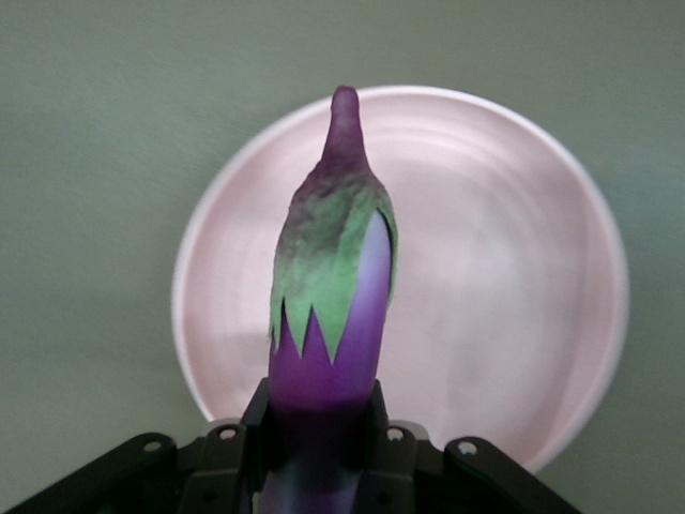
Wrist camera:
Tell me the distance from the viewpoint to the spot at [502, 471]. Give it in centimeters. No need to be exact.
10 centimeters
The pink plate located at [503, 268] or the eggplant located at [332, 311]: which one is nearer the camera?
The eggplant
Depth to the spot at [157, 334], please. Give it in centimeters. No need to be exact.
21 centimeters
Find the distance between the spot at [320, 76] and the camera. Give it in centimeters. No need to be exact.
19 centimeters
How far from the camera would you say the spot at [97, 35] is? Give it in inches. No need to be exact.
7 inches
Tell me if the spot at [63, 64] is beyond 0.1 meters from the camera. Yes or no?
Yes
